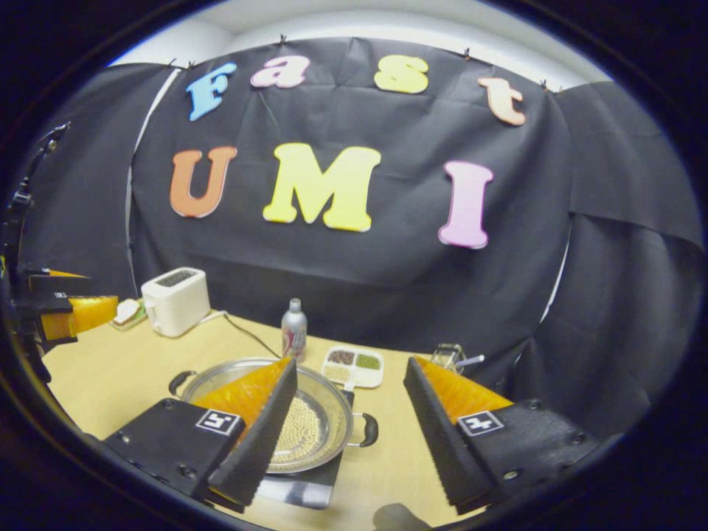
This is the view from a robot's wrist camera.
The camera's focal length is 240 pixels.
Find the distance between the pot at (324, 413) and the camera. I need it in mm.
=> 309
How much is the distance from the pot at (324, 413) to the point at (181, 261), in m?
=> 0.858
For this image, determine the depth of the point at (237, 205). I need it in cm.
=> 70.4
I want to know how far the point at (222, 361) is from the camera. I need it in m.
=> 0.513
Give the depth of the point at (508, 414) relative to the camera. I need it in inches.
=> 2.2
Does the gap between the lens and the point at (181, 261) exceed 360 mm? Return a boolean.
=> true
